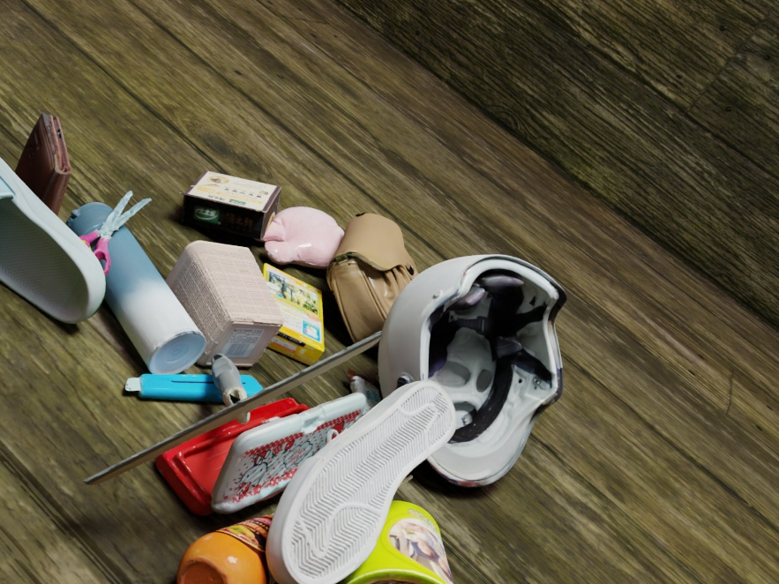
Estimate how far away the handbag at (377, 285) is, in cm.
109.2
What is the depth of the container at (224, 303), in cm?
88.0
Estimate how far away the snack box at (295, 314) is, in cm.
99.8
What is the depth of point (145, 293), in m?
0.81
